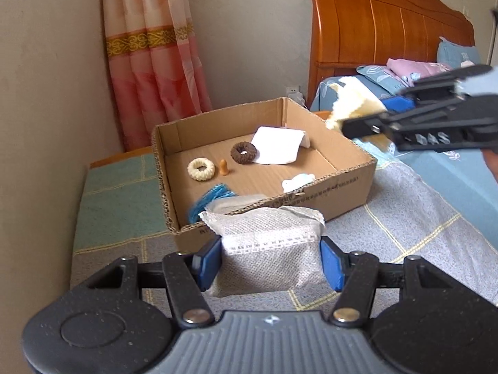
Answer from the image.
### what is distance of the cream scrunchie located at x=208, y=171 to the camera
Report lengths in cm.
36.9

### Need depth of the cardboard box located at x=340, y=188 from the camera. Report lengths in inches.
11.6

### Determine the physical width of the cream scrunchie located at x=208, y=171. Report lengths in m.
0.042

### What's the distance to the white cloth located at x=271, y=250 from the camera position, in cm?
13.8

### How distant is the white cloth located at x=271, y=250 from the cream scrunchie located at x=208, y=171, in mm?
254

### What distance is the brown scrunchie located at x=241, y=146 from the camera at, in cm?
42.0

